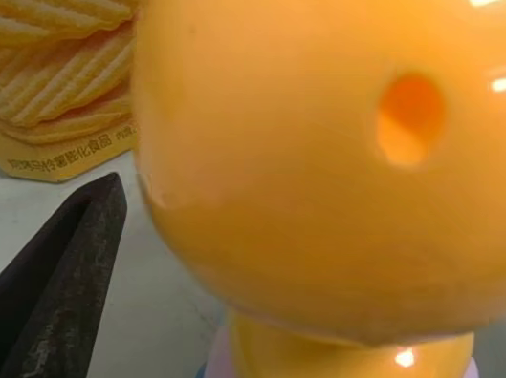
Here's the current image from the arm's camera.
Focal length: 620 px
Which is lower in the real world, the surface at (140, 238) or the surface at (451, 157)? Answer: surface at (140, 238)
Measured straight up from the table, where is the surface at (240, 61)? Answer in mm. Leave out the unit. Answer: 106
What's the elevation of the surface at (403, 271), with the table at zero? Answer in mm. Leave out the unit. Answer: 94
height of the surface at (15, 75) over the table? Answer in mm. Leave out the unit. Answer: 41
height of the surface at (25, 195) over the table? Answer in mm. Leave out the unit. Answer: 0
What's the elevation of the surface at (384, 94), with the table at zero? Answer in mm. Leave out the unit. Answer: 107
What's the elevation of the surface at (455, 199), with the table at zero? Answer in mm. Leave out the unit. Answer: 101
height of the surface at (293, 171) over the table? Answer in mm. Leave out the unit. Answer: 101
